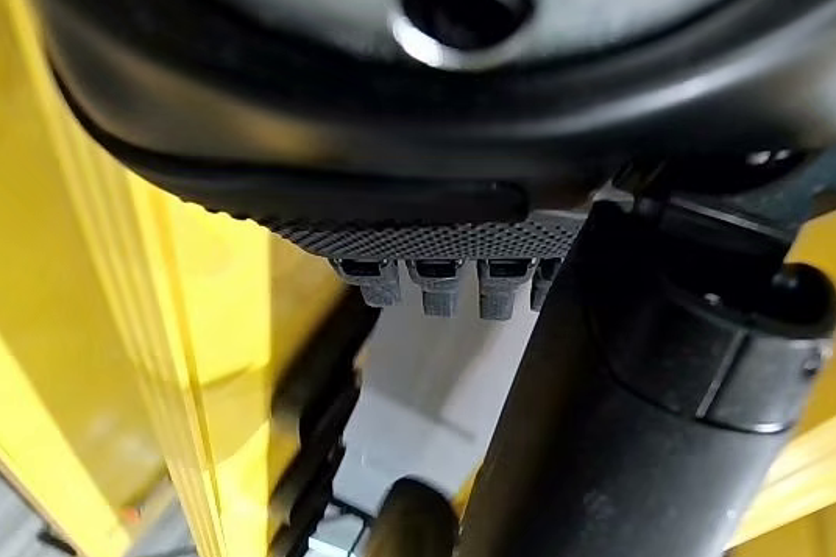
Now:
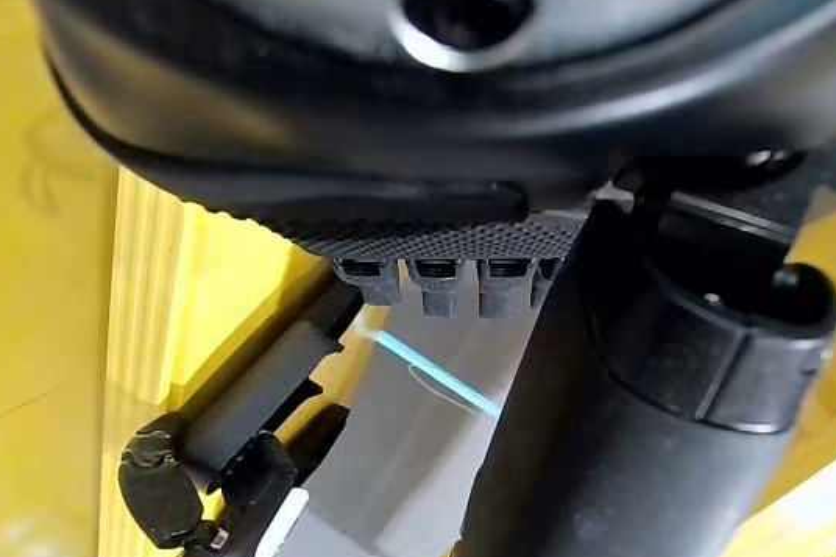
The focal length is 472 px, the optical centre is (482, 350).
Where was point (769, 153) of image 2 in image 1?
on the gripper
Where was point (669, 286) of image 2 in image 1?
on the gripper
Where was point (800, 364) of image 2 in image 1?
on the gripper
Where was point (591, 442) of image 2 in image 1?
on the gripper
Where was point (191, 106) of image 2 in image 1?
on the gripper
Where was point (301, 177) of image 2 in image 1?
on the gripper
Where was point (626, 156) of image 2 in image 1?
on the gripper
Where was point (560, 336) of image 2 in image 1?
on the gripper
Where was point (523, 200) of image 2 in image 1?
on the gripper
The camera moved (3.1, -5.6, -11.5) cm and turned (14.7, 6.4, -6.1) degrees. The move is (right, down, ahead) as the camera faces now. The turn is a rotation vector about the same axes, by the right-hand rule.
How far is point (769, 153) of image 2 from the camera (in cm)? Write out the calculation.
Match in image 1: it moves with the camera, so can't triangulate
Estimated depth: about 5.9 cm
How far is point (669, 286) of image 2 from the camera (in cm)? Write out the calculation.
Match in image 1: it moves with the camera, so can't triangulate
Estimated depth: about 6.3 cm
